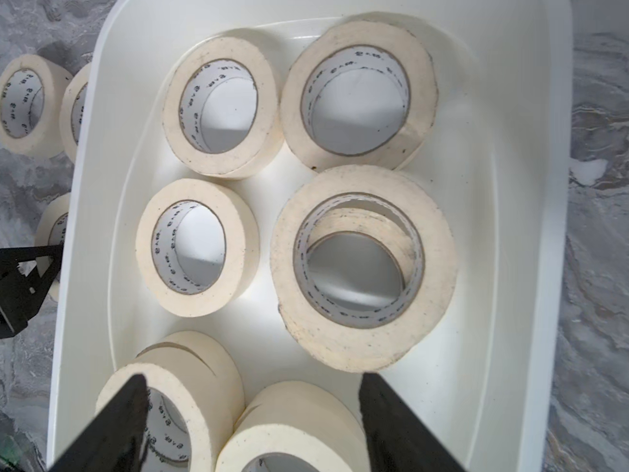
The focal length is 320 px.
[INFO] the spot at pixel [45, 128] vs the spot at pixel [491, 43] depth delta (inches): 3
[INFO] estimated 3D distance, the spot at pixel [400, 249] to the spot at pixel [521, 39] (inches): 5
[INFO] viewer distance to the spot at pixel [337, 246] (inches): 11
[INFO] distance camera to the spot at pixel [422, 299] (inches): 8
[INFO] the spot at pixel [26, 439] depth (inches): 15
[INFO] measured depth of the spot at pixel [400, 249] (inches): 10
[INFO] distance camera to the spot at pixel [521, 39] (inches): 8
